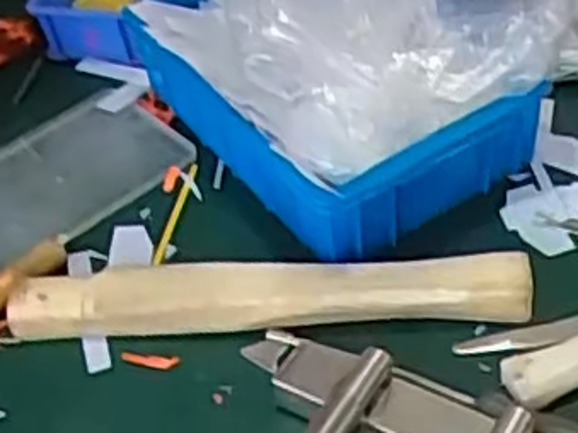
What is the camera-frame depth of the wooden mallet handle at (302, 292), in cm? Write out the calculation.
Edge pixels: (7, 305), (534, 285)
Actual size across the line of sight ~ 33.7 cm
Apparent size = sqrt((534 - 7)**2 + (305 - 285)**2) = 527 px
Focal length ~ 1030 px
Depth = focal length * actual size / apparent size = 1030 * 33.7 / 527 = 65.9 cm
